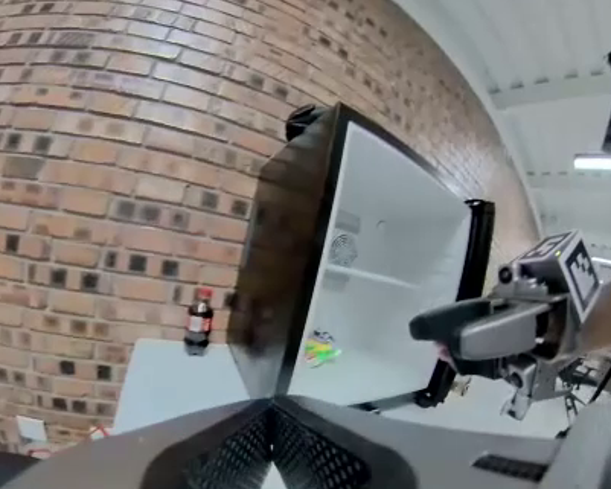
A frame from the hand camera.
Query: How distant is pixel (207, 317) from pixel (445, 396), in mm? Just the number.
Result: 582
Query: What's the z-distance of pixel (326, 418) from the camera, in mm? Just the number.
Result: 75
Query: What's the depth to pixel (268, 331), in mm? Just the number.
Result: 333
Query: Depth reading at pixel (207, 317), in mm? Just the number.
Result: 456
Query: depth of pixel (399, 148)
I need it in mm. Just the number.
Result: 360
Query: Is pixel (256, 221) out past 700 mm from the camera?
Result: No
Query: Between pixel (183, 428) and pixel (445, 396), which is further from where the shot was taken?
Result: pixel (445, 396)
